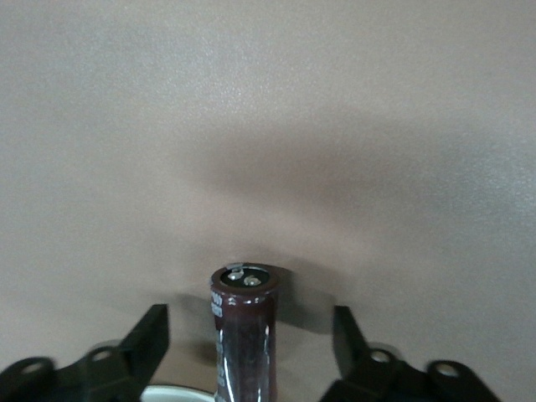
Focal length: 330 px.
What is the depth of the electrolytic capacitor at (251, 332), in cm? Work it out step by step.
True size ~ 2.4 cm
Endpoints: (216, 332), (275, 332)
Size in pixels = 275 - 216 = 59 px
Depth = focal length * true size / size in pixels = 330 * 2.4 / 59 = 13.4 cm
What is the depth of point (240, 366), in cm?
13.2
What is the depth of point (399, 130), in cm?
13.2
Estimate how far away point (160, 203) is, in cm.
15.0
